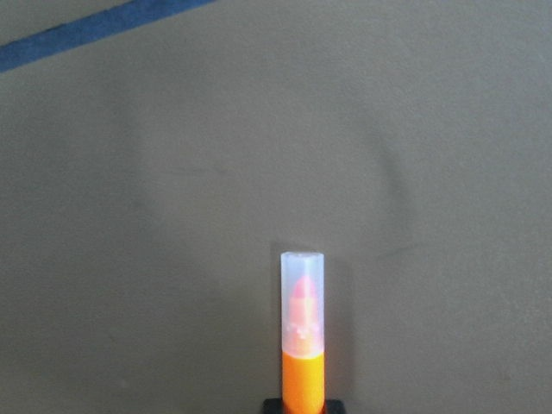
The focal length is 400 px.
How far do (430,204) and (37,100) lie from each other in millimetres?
160

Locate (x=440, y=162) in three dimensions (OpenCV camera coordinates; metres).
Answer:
(0.061, -0.017, 0.150)

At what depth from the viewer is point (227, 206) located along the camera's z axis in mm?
157

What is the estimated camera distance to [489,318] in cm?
15.1

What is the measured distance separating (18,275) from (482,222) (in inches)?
7.27

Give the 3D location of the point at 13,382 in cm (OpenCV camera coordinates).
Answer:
(-10.9, 7.2, 16.6)

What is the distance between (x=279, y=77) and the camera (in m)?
0.153

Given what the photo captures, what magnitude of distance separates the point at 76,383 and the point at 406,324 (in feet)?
0.442

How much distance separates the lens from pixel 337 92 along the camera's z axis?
15.2cm

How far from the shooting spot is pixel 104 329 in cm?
16.2

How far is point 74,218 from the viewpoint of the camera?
0.161 metres

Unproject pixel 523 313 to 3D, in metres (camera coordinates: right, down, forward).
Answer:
(0.093, 0.039, 0.150)

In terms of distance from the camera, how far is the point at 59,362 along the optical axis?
164mm

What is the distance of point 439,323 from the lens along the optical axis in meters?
0.152

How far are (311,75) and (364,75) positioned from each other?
0.065 feet

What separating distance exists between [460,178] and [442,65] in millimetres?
43

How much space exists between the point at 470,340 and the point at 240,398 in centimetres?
9.2

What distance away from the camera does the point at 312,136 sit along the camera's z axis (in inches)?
6.04
